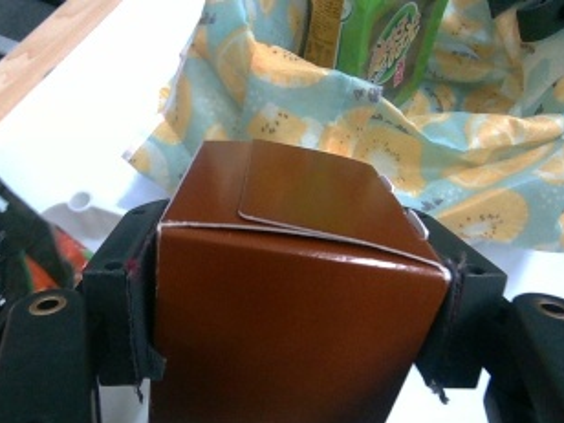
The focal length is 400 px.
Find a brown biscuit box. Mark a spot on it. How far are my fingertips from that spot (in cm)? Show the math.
Where the fingertips would meet: pixel (271, 246), depth ≈ 11.4 cm
Brown biscuit box: pixel (304, 275), depth ≈ 7.1 cm
Forward = object depth - fingertip depth = 7.1 - 11.4 = -4.3 cm
Right of the fingertips ≈ 0.2 cm
Down from the fingertips ≈ 0.2 cm
Total distance = √(forward² + right² + down²) = √((-4.3)² + 0.2² + 0.2²) = 4.3 cm
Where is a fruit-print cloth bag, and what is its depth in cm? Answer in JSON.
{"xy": [495, 158], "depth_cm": 18.8}
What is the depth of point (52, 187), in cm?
30.3
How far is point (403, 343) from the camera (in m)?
0.077
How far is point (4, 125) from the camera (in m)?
0.339
